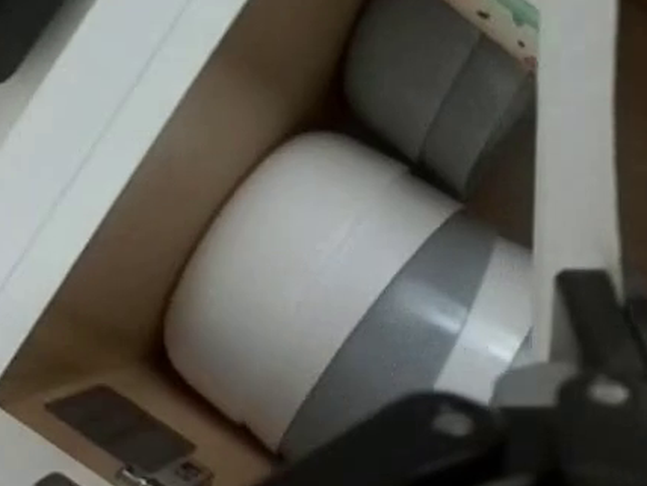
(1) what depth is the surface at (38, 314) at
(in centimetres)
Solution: It's roughly 43.3cm from the lens.
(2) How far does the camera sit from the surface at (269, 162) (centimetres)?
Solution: I'd estimate 60.1cm.
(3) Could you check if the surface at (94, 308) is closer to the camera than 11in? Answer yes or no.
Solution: No
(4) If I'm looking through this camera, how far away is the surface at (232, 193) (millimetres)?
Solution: Roughly 591mm.
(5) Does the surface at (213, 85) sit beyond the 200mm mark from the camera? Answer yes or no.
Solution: Yes
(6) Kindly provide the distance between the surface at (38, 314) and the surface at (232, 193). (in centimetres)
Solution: Roughly 17.7cm.
